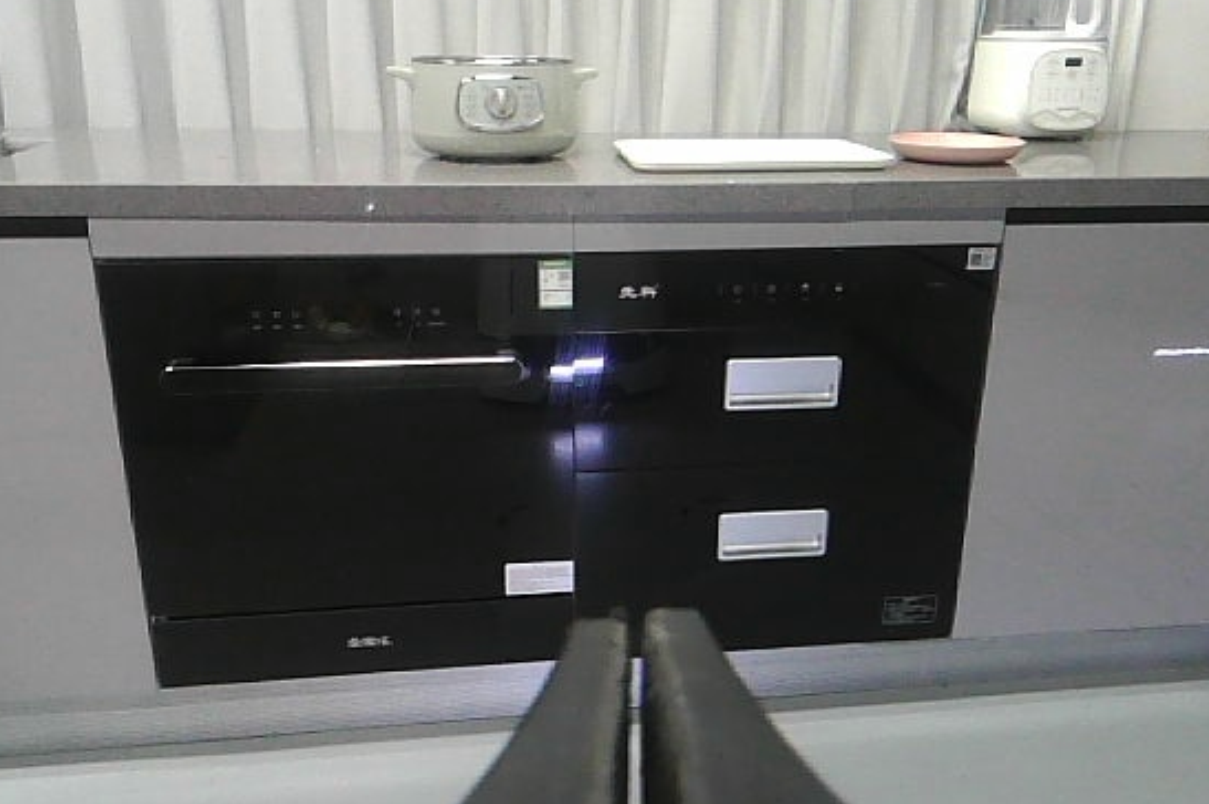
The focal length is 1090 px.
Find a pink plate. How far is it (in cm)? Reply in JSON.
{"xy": [944, 149], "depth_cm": 155.4}
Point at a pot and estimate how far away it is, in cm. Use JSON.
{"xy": [482, 107], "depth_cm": 148.5}
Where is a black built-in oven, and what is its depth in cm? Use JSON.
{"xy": [403, 460], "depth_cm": 147.0}
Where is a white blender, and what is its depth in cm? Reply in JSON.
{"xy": [1042, 34], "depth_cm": 183.3}
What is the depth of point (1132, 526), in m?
1.68
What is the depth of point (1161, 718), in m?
1.67
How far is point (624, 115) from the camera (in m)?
1.97
